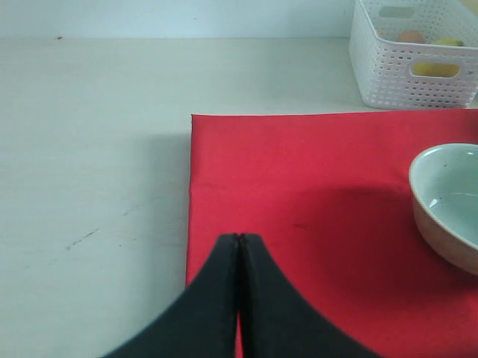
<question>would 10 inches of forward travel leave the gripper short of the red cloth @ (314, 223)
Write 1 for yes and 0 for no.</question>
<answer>0</answer>
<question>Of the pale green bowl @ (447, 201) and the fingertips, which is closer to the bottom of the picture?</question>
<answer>The fingertips are closer to the bottom edge than the pale green bowl @ (447, 201).</answer>
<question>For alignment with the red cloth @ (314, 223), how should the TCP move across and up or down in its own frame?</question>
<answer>To center the red cloth @ (314, 223) on the tool axis, the gripper moves 2.5 inches right and 3.4 inches down.</answer>
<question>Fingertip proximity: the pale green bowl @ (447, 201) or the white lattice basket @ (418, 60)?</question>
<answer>The pale green bowl, it's closer.</answer>
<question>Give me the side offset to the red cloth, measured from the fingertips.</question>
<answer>Roughly 2.5 inches right for the red cloth.</answer>
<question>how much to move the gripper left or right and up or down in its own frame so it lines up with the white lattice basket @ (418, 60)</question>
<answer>It's 8.0 inches right and 1.3 inches up in the gripper's frame.</answer>
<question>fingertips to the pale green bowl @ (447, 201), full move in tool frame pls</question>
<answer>In gripper coordinates, the offset from the fingertips to the pale green bowl @ (447, 201) is 7.0 inches right, 2.8 inches down and 7.2 inches forward.</answer>
